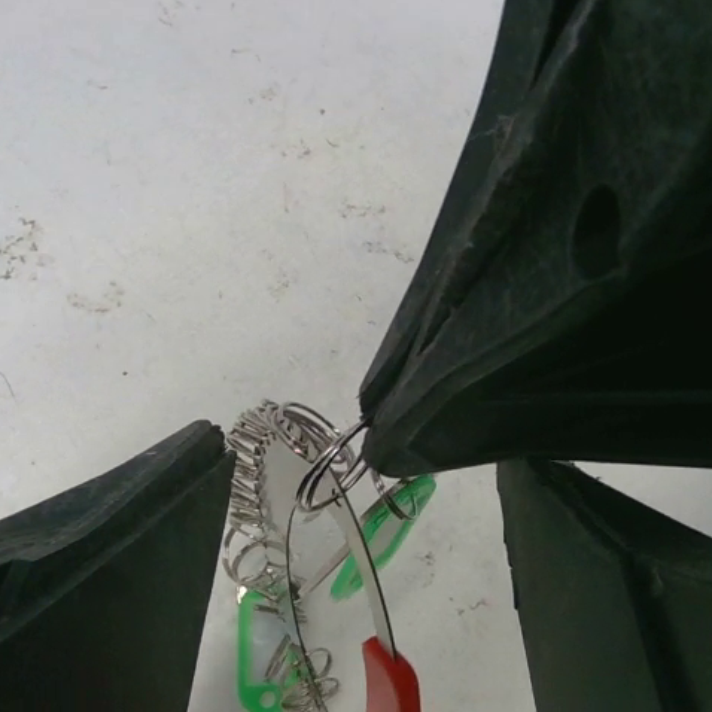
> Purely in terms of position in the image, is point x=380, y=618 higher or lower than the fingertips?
lower
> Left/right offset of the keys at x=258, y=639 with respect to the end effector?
left: 4.3cm
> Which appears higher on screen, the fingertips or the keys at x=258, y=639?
the fingertips
